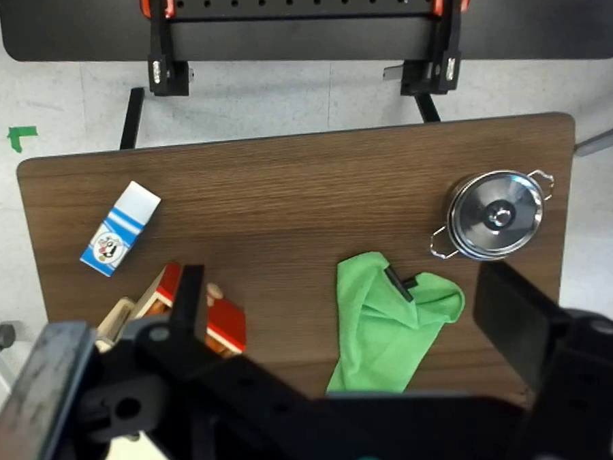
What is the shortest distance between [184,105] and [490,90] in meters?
0.752

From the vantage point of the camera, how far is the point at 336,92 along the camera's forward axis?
48.48 inches

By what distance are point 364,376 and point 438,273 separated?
0.158 m

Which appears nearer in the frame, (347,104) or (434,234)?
(434,234)

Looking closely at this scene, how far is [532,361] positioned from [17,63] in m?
1.343

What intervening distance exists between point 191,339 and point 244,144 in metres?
0.466

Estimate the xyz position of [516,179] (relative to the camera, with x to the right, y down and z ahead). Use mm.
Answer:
(227, -55, 568)

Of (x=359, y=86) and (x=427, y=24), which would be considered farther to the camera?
(x=359, y=86)

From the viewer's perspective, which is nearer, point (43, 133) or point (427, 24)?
point (427, 24)

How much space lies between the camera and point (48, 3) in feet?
1.579

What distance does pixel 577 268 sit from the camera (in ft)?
4.596

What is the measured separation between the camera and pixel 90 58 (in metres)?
0.500

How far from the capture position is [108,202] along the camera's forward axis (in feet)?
1.864

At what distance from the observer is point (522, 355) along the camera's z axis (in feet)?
0.440

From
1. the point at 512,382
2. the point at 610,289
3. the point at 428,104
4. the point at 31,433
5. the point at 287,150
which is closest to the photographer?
the point at 31,433

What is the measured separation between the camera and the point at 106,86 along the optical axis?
1.183 m

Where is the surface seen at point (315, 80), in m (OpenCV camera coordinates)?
(0.019, -0.363, 1.219)

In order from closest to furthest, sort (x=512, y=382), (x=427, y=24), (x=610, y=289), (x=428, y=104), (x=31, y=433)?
(x=31, y=433)
(x=427, y=24)
(x=512, y=382)
(x=428, y=104)
(x=610, y=289)

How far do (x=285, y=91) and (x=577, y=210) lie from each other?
0.811 metres

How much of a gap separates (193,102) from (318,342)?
2.596ft

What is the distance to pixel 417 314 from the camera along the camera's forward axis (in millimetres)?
615

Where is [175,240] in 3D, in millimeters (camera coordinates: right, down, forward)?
(-157, 12, 586)

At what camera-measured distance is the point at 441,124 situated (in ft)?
1.847
